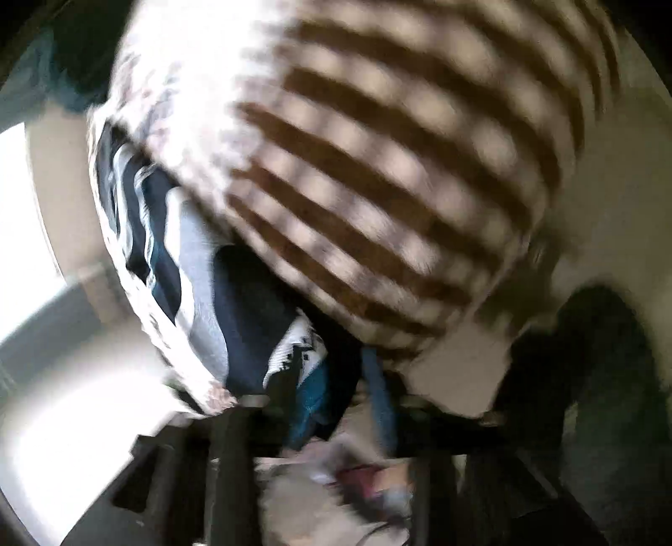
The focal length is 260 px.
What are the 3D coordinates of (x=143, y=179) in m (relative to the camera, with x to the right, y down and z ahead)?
(-0.234, -0.125, 0.227)

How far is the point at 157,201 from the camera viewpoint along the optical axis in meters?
0.217

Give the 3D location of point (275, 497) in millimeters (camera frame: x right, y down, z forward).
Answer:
(-381, 1256, 1133)

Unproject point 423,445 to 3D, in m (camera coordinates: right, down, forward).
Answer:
(0.025, 0.048, 0.066)

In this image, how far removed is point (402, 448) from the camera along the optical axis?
2.61 inches

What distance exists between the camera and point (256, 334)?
162 mm

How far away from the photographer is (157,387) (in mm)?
1609

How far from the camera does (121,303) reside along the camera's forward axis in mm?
1791

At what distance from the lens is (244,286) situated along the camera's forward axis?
0.164 metres

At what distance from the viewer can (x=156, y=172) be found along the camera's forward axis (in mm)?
219

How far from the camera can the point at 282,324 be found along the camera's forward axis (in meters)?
0.156

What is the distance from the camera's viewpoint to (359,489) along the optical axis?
3.145 ft

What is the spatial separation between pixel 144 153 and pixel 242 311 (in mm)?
288
